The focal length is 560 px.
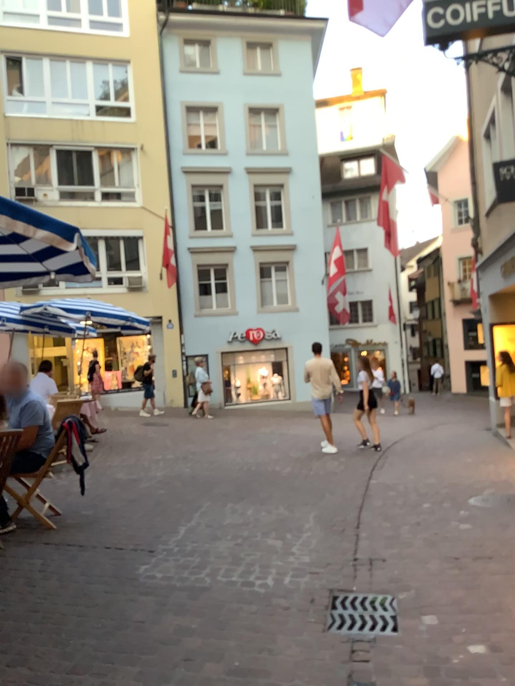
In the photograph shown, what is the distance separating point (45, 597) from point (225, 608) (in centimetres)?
104

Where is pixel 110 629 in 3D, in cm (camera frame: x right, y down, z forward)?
(-74, 149, 285)

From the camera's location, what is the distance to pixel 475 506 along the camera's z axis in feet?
15.2

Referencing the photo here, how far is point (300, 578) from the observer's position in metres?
3.48

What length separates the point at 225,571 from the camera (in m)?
3.60

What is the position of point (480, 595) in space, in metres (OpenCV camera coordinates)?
(1.24, 1.44, 3.12)

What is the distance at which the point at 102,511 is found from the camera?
15.9 feet

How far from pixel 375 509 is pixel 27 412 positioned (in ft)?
9.83

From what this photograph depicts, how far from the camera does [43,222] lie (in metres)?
2.73

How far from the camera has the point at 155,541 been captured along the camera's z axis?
4137 millimetres

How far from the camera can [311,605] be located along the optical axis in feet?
10.2

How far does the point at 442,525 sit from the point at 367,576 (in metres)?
1.08

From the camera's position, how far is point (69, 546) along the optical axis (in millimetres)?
4023

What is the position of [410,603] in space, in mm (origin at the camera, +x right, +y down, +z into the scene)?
(847, 1472, 3104)

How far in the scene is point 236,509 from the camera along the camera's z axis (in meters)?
4.89
